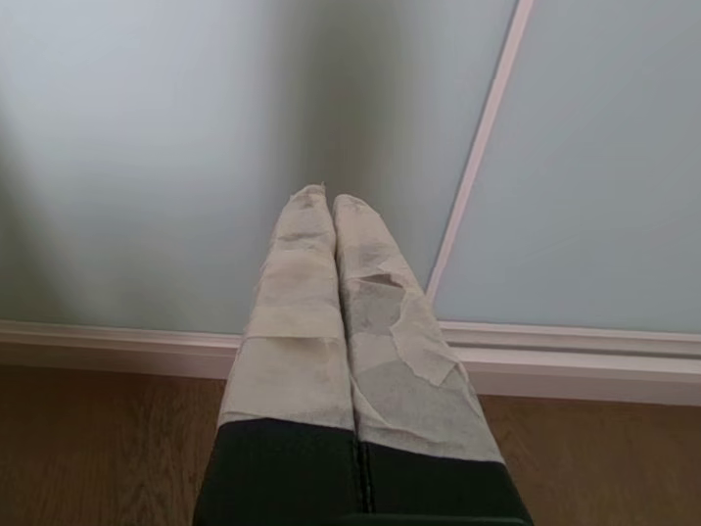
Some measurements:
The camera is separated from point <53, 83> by 53.0 centimetres.
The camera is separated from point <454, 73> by 55.2 centimetres.
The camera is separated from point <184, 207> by 65.1 centimetres.
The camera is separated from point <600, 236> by 72.2 centimetres.
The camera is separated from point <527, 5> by 50.9 centimetres.
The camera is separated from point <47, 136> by 57.2 centimetres.
